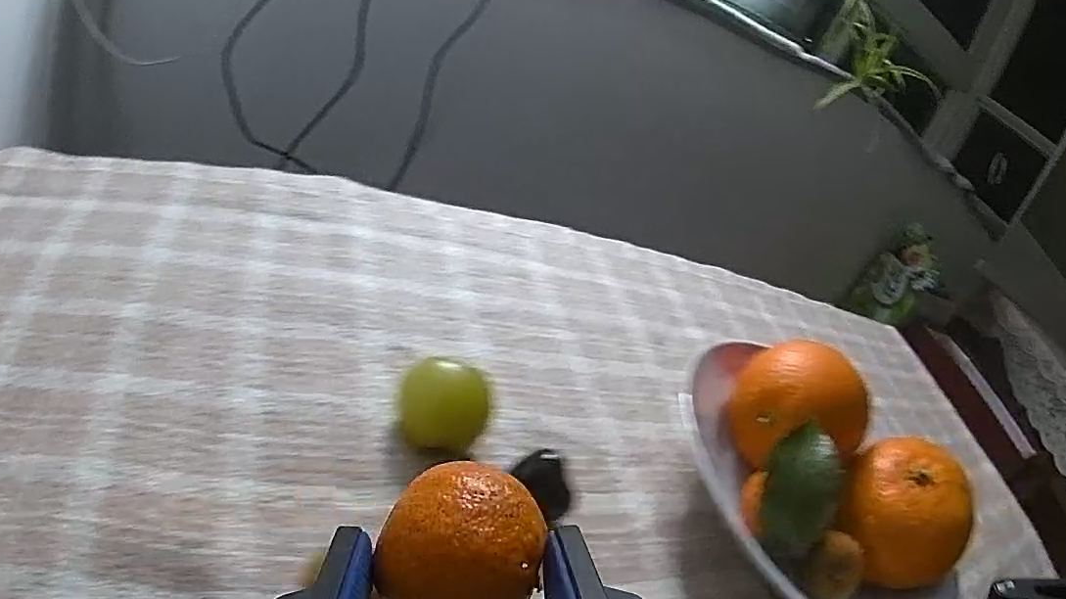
If depth is the z coordinate along the optical axis, pointing away from the lens, is the depth of the green fruit seen at (445, 397) lower than that of the small orange fruit seen at (456, 561)?
A: yes B: no
B: no

Using a depth slice that isolates whichever of the green fruit seen at (445, 397) and the small orange fruit seen at (456, 561) is nearer, would the slice exclude the small orange fruit seen at (456, 561)?
A: yes B: no
B: no

